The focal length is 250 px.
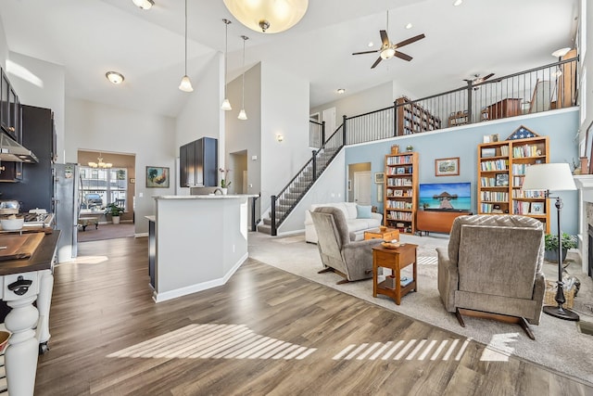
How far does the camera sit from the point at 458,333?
2.14 meters

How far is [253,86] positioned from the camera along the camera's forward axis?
786 centimetres

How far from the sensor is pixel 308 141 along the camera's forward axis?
8961mm

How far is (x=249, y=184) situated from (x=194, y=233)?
16.6 feet

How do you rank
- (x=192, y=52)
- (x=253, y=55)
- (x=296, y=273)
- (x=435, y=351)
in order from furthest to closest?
(x=253, y=55) > (x=192, y=52) > (x=296, y=273) > (x=435, y=351)

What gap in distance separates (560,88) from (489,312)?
241 inches

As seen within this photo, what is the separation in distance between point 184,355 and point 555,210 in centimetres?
715

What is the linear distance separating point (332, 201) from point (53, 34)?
7534 millimetres

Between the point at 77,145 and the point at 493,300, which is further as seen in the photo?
the point at 77,145

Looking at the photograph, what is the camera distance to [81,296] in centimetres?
294

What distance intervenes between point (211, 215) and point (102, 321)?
147 cm

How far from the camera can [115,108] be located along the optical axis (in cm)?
689

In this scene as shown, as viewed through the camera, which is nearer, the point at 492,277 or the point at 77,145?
the point at 492,277

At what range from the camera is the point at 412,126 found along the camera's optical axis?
8984 millimetres

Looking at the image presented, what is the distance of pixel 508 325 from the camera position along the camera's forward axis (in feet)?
7.46

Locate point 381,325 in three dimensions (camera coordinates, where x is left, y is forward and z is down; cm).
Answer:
(-78, 230, 117)

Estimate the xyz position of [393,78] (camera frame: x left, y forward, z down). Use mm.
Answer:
(-3449, 8875, -4257)

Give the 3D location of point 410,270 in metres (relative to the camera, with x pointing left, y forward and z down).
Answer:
(-1.73, 3.76, 1.09)

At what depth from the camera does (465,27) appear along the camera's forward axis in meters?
6.32

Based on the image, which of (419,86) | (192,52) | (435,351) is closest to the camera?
(435,351)

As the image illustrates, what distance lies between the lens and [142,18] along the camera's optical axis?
4.67m

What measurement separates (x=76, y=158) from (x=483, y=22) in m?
10.8

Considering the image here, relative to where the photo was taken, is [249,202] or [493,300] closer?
[493,300]
